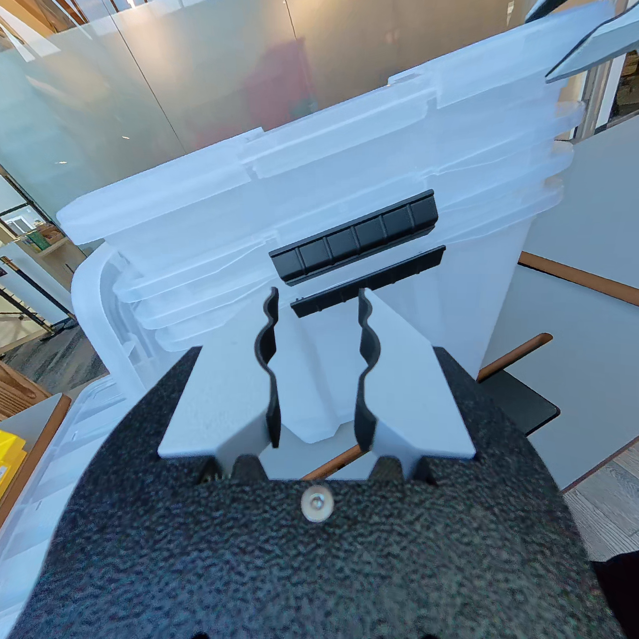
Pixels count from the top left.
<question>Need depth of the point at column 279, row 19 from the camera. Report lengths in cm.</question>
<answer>About 162cm</answer>
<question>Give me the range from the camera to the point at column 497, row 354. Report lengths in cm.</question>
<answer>About 48cm</answer>
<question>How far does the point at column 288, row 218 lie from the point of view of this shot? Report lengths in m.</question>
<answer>About 0.19m</answer>
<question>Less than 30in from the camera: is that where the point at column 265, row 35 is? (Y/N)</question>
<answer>N</answer>
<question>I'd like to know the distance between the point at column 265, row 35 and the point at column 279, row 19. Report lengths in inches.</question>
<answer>About 5in</answer>
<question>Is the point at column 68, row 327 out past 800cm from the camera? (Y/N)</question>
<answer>N</answer>
